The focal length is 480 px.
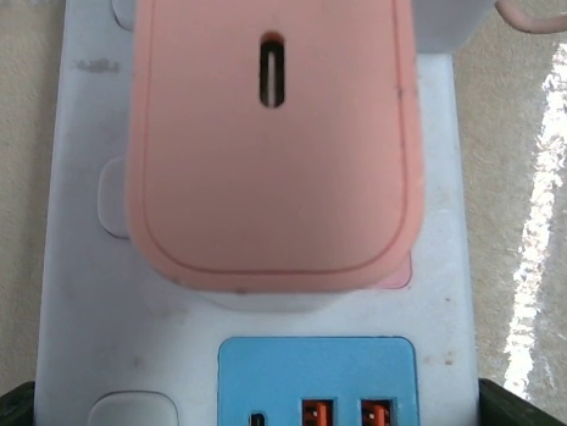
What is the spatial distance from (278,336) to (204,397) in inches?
0.62

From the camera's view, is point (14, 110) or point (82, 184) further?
point (14, 110)

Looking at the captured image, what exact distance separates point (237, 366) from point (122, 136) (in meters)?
0.04

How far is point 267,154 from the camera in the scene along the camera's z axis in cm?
5.5

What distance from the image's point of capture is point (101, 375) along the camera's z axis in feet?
0.25

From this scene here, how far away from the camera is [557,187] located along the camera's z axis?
0.13 m

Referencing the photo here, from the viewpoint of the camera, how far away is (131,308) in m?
0.08

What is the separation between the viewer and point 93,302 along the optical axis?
0.257ft

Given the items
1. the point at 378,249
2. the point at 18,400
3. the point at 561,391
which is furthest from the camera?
the point at 561,391

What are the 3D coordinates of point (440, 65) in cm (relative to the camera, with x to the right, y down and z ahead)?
(3.0, -2.8, 9.4)

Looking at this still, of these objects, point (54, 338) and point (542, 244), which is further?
point (542, 244)

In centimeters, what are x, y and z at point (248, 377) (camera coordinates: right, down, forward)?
(-0.6, 2.7, 7.6)

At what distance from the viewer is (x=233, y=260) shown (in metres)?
0.05

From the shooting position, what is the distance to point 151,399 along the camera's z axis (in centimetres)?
7.5

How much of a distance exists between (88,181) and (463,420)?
7.5cm

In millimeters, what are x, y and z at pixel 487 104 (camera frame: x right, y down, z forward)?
(56, -30, 138)

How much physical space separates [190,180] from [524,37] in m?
0.13

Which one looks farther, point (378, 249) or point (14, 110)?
point (14, 110)

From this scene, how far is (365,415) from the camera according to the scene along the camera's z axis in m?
0.08

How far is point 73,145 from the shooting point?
0.274 feet

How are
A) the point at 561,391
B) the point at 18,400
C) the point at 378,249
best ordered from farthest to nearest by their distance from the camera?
the point at 561,391 > the point at 18,400 > the point at 378,249
